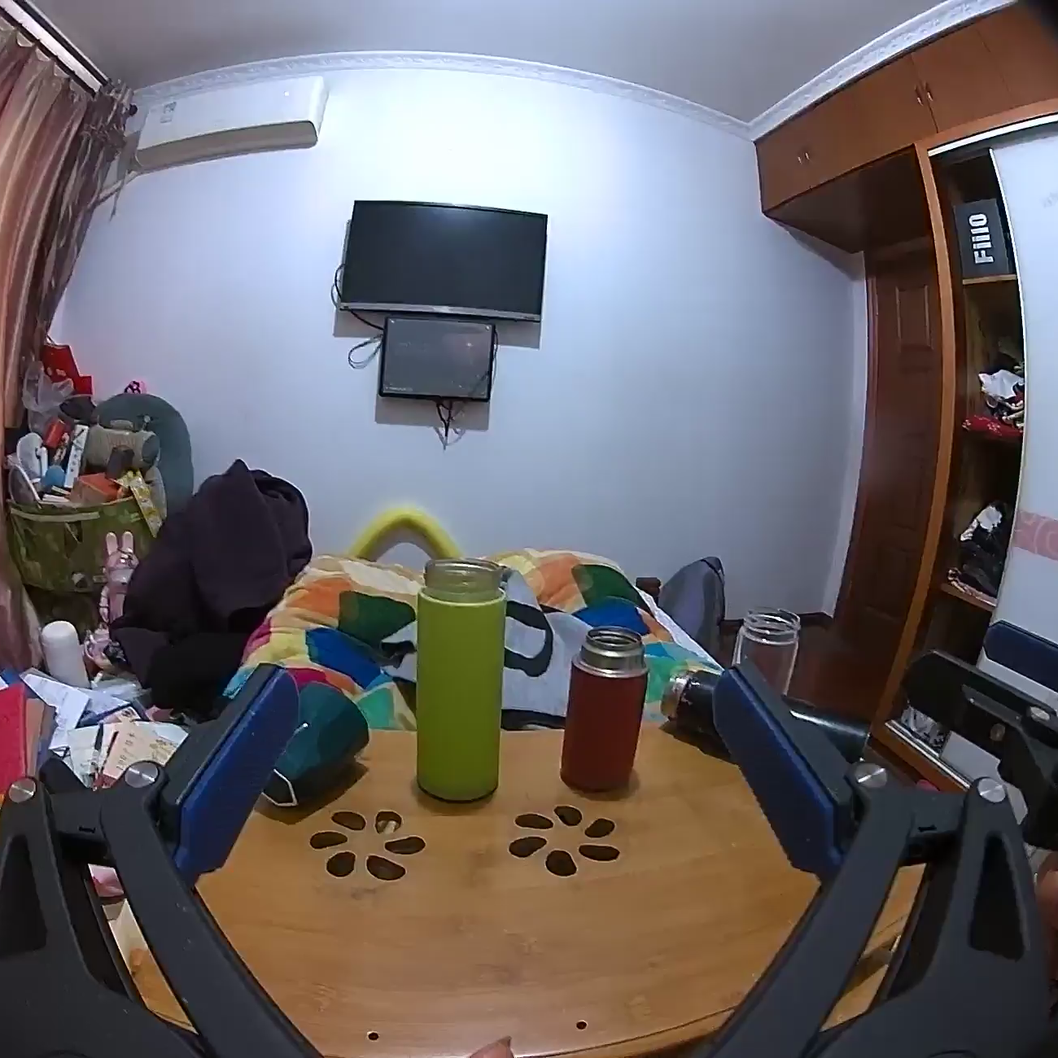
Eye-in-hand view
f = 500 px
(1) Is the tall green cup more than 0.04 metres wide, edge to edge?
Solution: Yep
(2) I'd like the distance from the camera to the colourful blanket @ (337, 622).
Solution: About 0.846 metres from the camera.
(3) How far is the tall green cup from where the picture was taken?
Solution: I'd say 0.325 metres.
